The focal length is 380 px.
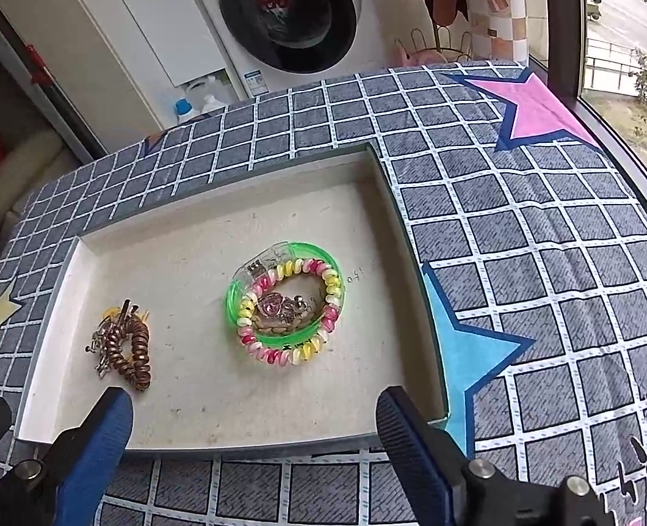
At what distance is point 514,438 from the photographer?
0.545 ft

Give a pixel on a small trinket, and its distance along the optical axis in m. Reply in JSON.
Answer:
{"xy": [282, 308], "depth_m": 0.227}

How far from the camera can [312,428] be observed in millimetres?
193

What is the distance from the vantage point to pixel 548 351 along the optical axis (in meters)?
0.189

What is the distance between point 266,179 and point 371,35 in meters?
1.217

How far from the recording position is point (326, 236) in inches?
10.85

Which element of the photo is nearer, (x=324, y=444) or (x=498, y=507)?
(x=498, y=507)

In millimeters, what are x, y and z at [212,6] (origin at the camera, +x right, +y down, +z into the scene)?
(-344, -938, 1084)

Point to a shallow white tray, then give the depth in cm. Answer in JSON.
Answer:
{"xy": [53, 348], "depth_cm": 25.0}

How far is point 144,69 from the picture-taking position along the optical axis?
1.124 meters

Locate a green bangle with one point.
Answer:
(263, 281)

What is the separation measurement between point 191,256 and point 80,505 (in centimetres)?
25.2

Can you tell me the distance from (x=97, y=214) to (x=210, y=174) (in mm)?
157

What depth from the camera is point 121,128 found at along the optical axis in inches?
42.32

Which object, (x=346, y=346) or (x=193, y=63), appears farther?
(x=193, y=63)

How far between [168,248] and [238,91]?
1.312 m

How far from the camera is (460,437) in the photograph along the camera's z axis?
0.174 meters

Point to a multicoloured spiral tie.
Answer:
(328, 299)

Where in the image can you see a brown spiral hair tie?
(135, 351)

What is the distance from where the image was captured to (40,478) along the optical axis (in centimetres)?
5.4

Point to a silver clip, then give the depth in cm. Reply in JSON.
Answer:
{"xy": [108, 339], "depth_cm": 23.7}

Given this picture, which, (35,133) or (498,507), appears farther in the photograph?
(35,133)

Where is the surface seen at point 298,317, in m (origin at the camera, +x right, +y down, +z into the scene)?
(-0.015, 0.033, 0.222)
